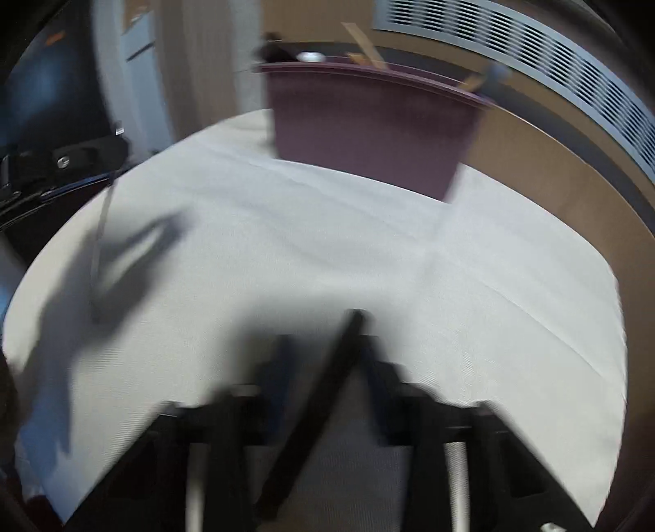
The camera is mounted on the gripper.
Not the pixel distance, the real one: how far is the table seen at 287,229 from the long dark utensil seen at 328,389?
110 millimeters

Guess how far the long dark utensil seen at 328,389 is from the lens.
112 millimeters

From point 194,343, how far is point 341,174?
185 millimeters

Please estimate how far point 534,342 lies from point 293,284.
169 millimeters

